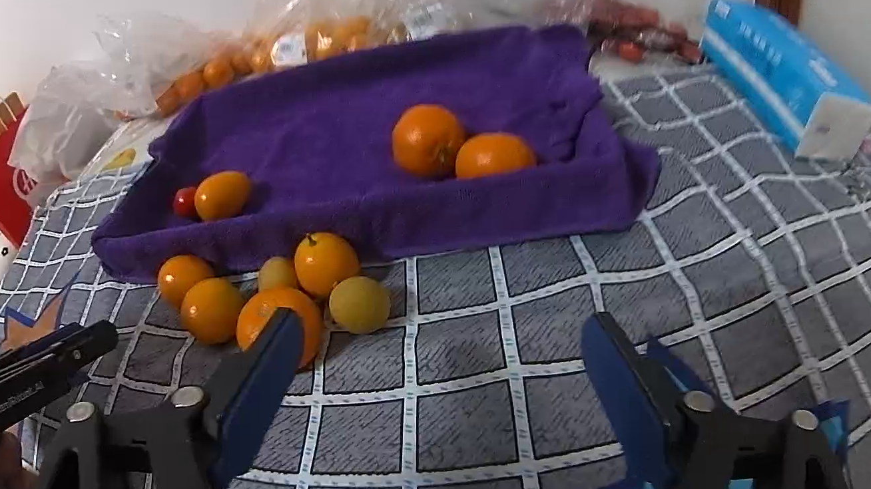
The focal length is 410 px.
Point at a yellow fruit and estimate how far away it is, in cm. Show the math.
Location: (358, 303)
Edges: (329, 312), (389, 297)
Size in the image = √((389 − 329)² + (312 − 297)²) = 62 px
Physical size ≈ 2.7 cm
Depth = focal length × physical size ÷ size in the image = 410 × 2.7 ÷ 62 = 17.9 cm
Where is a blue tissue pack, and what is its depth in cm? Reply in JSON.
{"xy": [754, 51], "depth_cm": 22.7}
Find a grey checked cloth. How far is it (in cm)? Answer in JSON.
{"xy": [384, 420], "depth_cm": 14.5}
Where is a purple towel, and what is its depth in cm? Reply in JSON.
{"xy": [306, 132], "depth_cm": 31.3}
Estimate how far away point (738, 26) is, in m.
0.240
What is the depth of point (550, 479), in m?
0.117
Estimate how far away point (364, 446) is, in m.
0.137
